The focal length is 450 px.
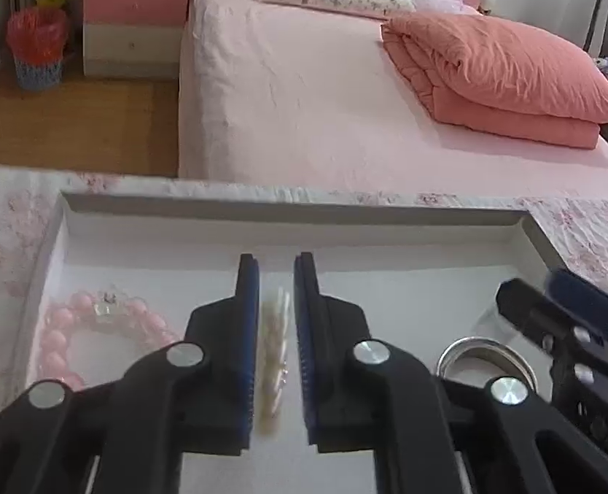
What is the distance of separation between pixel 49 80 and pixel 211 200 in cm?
173.5

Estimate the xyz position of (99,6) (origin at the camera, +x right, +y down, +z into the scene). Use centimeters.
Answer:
(-81.9, -92.7, 145.9)

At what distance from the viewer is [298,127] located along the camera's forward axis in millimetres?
966

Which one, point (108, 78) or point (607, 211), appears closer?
point (607, 211)

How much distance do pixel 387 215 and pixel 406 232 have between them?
2.1 centimetres

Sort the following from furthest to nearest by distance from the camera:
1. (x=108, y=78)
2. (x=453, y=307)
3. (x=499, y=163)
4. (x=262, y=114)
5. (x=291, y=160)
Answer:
(x=108, y=78) → (x=499, y=163) → (x=262, y=114) → (x=291, y=160) → (x=453, y=307)

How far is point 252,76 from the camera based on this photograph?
1075 millimetres

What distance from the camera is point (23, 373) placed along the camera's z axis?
0.529 feet

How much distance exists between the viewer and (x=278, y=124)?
958 millimetres

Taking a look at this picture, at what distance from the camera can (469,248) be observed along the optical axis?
32.0 cm

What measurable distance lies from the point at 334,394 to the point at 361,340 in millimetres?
15

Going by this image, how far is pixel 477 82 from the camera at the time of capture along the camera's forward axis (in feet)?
3.339

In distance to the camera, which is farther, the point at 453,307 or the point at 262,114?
the point at 262,114

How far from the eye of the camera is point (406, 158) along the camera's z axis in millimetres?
985

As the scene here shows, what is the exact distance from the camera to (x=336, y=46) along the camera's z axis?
132.4 cm

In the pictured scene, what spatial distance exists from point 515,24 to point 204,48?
1.006 m

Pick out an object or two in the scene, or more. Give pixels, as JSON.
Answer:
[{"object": "white pearl strand", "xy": [276, 351]}, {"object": "chunky pink bead bracelet", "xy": [74, 325]}]

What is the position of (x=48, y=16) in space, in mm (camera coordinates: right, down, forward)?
(-1068, -914, 1455)
